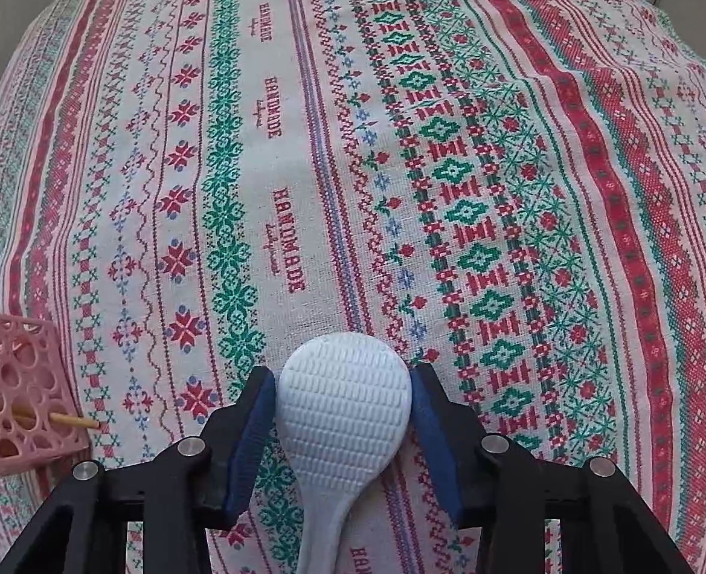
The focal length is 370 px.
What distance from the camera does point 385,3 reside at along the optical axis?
0.16 m

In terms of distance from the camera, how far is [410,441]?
12.3 cm

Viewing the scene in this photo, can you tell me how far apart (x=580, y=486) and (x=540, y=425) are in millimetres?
56

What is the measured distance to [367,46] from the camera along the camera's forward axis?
158 mm

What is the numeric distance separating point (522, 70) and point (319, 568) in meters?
0.24

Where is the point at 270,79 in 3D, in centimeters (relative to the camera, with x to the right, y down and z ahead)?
(-4.1, -10.3, 16.1)

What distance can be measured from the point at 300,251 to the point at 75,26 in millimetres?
340

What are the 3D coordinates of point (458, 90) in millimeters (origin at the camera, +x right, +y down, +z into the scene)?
(48, -89, 147)

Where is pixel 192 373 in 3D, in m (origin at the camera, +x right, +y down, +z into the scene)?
(-0.064, 0.035, 0.136)

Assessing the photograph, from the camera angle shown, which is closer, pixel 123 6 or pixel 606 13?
pixel 606 13

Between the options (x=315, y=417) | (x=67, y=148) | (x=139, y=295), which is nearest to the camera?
(x=315, y=417)

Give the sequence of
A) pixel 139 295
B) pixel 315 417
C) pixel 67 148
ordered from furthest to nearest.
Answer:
pixel 67 148, pixel 139 295, pixel 315 417

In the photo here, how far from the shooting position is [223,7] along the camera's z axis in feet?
0.59

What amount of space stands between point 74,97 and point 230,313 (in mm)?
214

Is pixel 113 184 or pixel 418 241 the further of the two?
pixel 113 184

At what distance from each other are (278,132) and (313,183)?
34 millimetres

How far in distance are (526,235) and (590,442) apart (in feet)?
0.28

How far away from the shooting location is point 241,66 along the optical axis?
0.17 meters

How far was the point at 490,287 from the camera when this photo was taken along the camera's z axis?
12.8 centimetres

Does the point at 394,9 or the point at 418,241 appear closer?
the point at 418,241

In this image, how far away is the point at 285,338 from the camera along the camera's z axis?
134 millimetres

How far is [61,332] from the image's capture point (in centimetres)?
14.8

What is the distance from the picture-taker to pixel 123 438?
13.5cm
